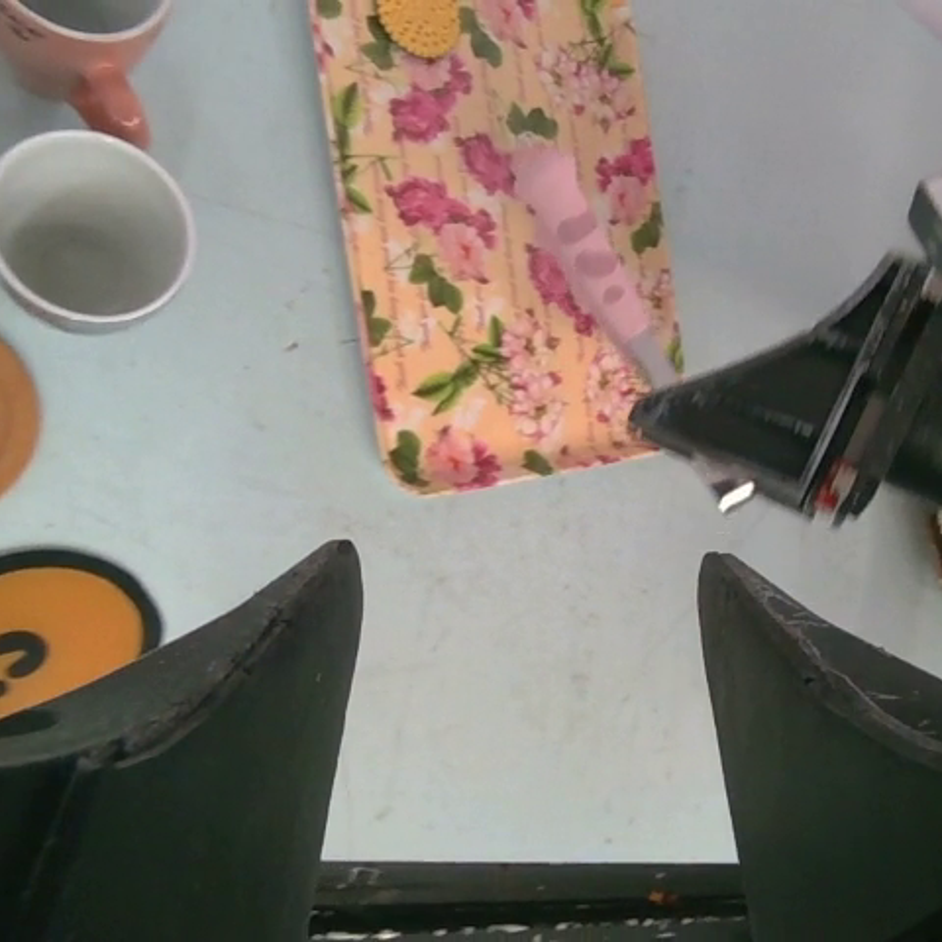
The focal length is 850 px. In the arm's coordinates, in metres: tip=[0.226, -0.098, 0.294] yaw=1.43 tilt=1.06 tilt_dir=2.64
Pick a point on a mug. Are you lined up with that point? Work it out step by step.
Mug: at (73, 226)
Spot straight below the gripper: (201, 546)
Gap right in the image ≈ -0.059 m
Gap up in the image ≈ 0.133 m
Image right, in the arm's axes = (cos(yaw), sin(yaw)) = (cos(1.43), sin(1.43)) = (0.140, 0.990)
Image up, in the arm's axes = (-sin(yaw), cos(yaw)) = (-0.990, 0.140)
Move = gap right × image right + gap up × image up = -0.059 × (0.140, 0.990) + 0.133 × (-0.990, 0.140) = (-0.140, -0.040) m
Target = tip + move = (0.226, -0.098) + (-0.140, -0.040) = (0.086, -0.138) m
Distance to move = √((-0.140)² + (-0.040)²) = 0.146 m
Lined up (within 0.02 m)? 0.146 ≥ 0.02, so no
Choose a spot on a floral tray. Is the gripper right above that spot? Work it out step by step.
Floral tray: at (507, 387)
Spot straight below the gripper: (201, 546)
Gap right in the image ≈ 0.163 m
Gap up in the image ≈ 0.089 m
Image right, in the arm's axes = (cos(yaw), sin(yaw)) = (cos(1.43), sin(1.43)) = (0.140, 0.990)
Image up, in the arm's axes = (-sin(yaw), cos(yaw)) = (-0.990, 0.140)
Move = gap right × image right + gap up × image up = 0.163 × (0.140, 0.990) + 0.089 × (-0.990, 0.140) = (-0.065, 0.174) m
Target = tip + move = (0.226, -0.098) + (-0.065, 0.174) = (0.161, 0.076) m
Distance to move = √((-0.065)² + 0.174²) = 0.186 m
Lined up (within 0.02 m)? 0.186 ≥ 0.02, so no
